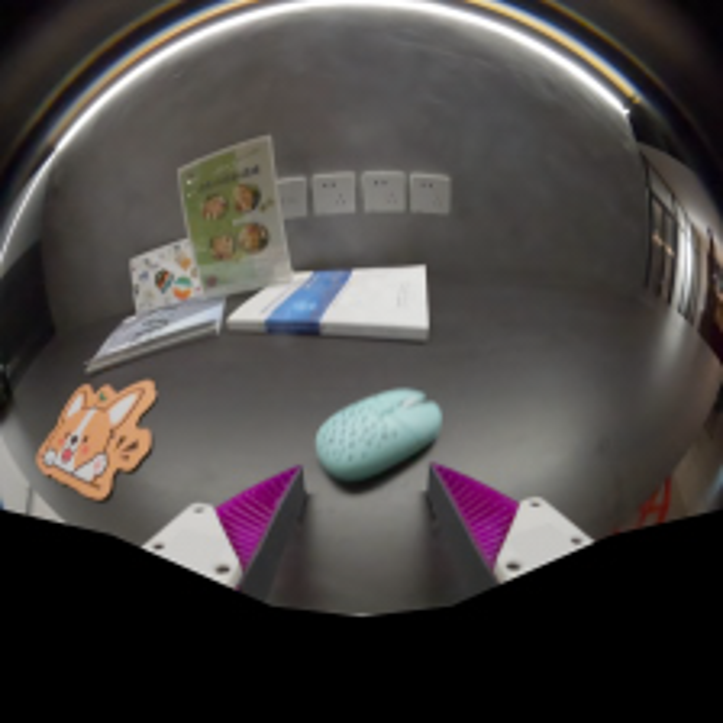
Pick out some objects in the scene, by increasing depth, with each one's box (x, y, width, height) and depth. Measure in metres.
1. white booklet: [87, 300, 139, 74]; 0.404 m
2. white booklet: [226, 265, 203, 77]; 0.418 m
3. white booklet: [178, 136, 112, 161]; 0.437 m
4. white wall socket: [278, 178, 32, 41]; 0.498 m
5. white wall socket: [313, 171, 42, 45]; 0.505 m
6. white wall socket: [362, 171, 45, 42]; 0.511 m
7. white wall socket: [410, 174, 42, 42]; 0.513 m
8. white patterned card: [129, 239, 74, 74]; 0.525 m

